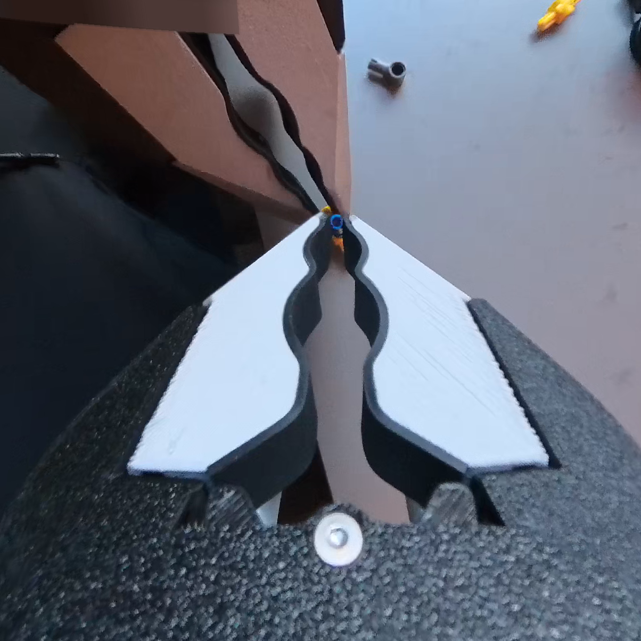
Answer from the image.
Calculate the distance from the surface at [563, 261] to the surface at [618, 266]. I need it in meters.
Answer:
0.023 meters.
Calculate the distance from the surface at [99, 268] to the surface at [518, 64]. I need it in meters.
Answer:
0.266 meters.
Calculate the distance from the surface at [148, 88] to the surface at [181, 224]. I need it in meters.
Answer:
0.255 meters.
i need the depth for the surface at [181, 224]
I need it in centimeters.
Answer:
35.6 centimeters.
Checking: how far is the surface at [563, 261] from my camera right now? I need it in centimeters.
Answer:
17.2 centimeters.
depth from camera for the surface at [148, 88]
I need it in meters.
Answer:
0.111 meters.
